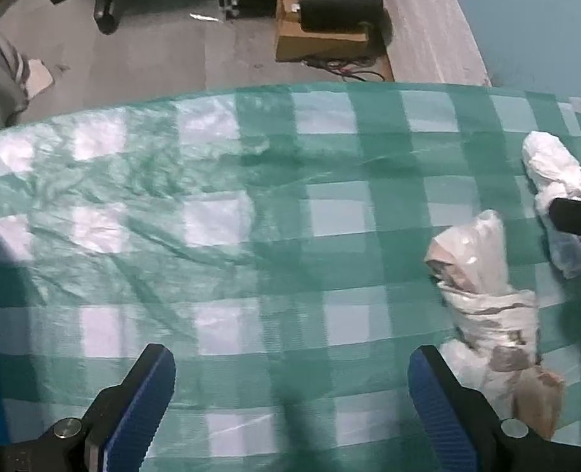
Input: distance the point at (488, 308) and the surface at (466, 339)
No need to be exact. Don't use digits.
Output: one inch
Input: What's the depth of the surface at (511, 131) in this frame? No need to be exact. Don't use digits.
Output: nine inches
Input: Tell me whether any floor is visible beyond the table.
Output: Yes, at the top.
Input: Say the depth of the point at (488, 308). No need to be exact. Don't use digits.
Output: seven inches
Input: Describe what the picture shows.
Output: A table with a green and white checked covering has crumpled, see-through wrapped items on its right side, with two dark gripper fingers at the bottom and a floor with some objects beyond the table.
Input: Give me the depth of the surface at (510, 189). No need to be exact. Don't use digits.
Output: nine inches
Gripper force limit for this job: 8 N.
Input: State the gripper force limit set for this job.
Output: 8 N.
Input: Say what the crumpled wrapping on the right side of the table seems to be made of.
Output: Thin, see-through plastic.
